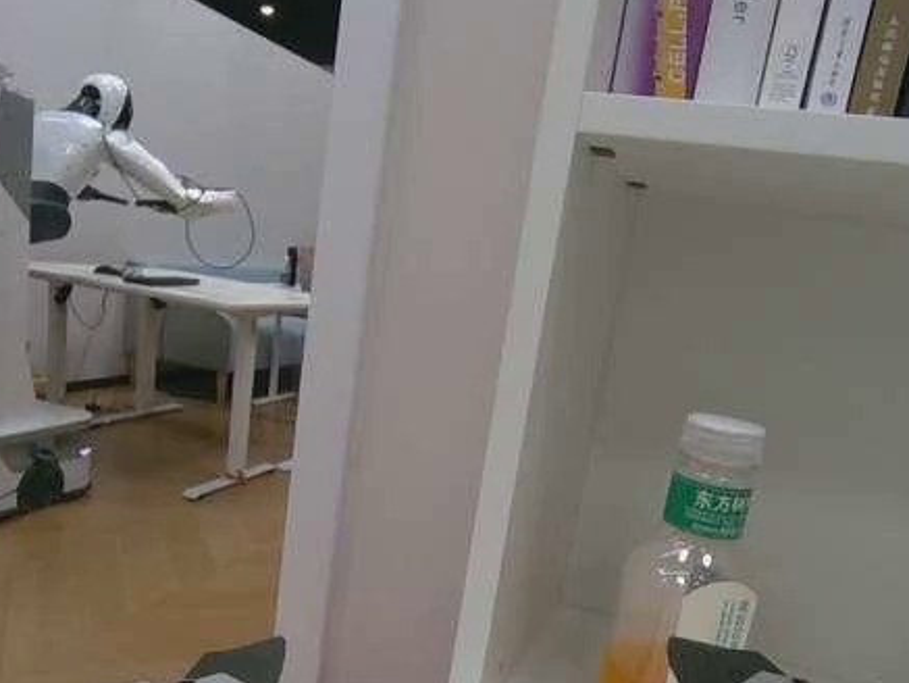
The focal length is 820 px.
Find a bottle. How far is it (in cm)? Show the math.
Location: (685, 588)
Edges: (627, 561), (749, 588)
Size in the image = sqrt((749 - 627)**2 + (588 - 561)**2) = 125 px
Actual size ~ 6.1 cm
Depth = focal length * actual size / size in the image = 820 * 6.1 / 125 = 40.0 cm
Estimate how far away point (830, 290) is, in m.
0.569
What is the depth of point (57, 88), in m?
3.817
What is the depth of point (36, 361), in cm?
379.0
